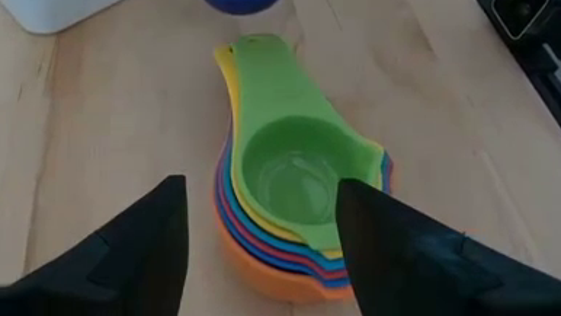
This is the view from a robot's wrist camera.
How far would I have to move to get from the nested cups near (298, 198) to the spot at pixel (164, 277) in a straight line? ~14.6 cm
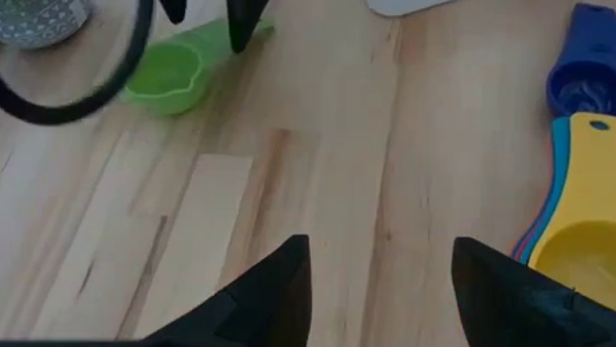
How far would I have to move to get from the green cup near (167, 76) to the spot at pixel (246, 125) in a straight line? ~7.9 cm
